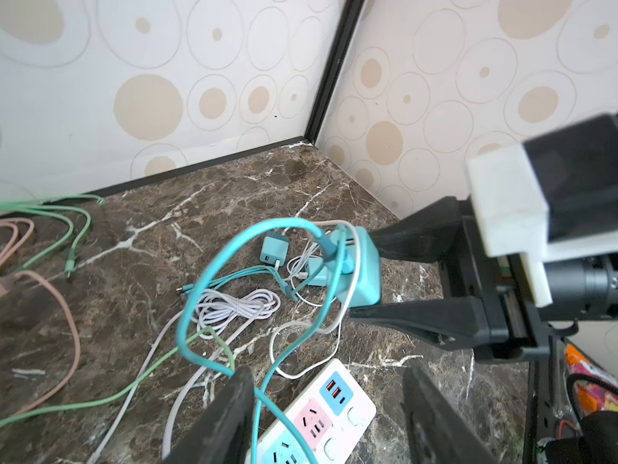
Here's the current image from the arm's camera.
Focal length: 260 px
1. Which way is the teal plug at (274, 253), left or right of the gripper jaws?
Left.
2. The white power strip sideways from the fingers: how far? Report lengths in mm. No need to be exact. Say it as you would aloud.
Right five millimetres.
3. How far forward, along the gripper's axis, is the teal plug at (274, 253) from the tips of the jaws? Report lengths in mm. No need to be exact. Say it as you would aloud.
Three hundred millimetres.
